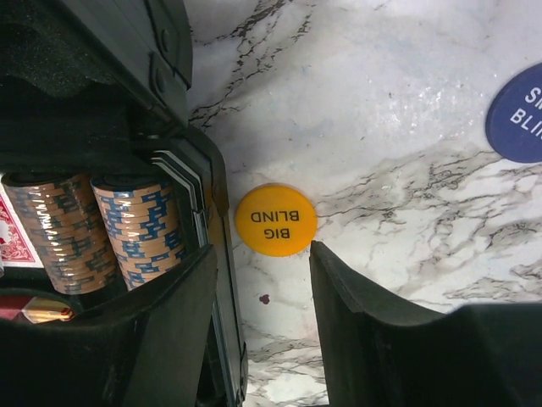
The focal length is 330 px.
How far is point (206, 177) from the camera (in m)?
0.142
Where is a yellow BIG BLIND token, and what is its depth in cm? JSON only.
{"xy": [275, 216], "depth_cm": 19.6}
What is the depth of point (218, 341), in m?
0.184
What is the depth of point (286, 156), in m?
0.179
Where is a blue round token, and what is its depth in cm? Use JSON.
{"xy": [514, 114], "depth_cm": 15.5}
